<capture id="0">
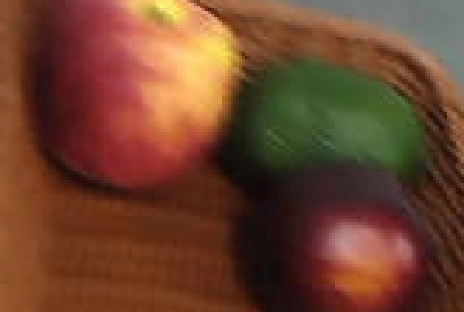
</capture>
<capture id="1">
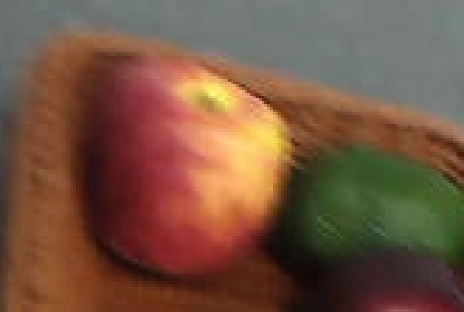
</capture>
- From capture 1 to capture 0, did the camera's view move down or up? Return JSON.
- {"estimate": "down"}
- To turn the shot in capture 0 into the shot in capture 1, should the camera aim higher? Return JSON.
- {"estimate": "yes"}
